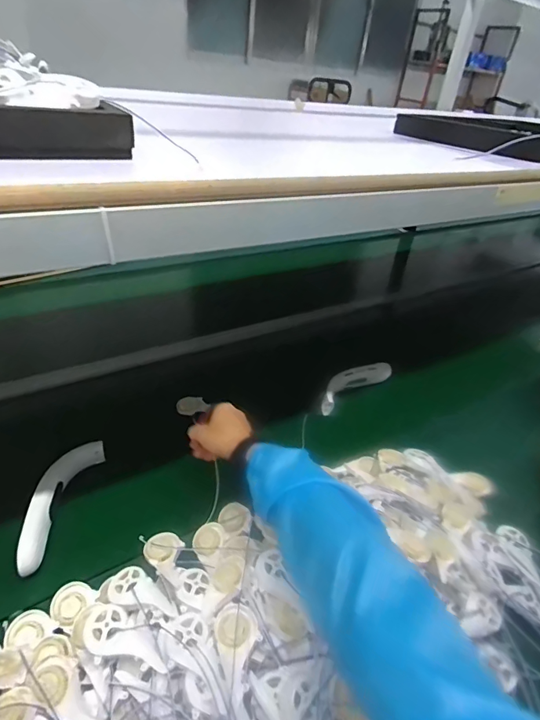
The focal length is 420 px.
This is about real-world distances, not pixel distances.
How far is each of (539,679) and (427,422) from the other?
0.654 meters

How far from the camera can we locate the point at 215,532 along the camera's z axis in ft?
1.837

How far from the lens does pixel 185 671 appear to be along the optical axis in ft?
1.352

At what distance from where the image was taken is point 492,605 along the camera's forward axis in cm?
51.0

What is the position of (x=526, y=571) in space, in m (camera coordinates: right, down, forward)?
(0.349, 0.287, 0.574)

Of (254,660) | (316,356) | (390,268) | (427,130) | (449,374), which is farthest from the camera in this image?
(316,356)

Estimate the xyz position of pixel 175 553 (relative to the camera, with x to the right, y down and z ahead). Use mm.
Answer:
(-120, 244, 534)

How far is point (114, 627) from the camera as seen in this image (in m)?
0.424

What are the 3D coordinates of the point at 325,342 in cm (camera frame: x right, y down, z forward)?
(30.1, -9.6, 230.0)

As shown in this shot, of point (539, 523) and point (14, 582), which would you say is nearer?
point (14, 582)

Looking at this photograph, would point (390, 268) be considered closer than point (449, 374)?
No

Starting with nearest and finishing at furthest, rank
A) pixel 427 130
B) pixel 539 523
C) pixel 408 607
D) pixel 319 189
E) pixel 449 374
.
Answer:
1. pixel 408 607
2. pixel 319 189
3. pixel 539 523
4. pixel 427 130
5. pixel 449 374

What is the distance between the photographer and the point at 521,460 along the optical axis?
83.1cm

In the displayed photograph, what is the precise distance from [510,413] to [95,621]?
0.885 metres

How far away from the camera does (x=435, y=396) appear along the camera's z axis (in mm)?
1133

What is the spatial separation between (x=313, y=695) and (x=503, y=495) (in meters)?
0.594

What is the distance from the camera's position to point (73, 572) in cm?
54.0

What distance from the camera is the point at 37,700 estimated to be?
14.98 inches

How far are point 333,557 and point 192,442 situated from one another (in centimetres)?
32.2

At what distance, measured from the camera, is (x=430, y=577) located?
0.509 metres

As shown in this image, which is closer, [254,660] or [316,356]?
[254,660]

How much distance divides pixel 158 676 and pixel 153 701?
20 mm

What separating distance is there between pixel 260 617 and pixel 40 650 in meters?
0.223
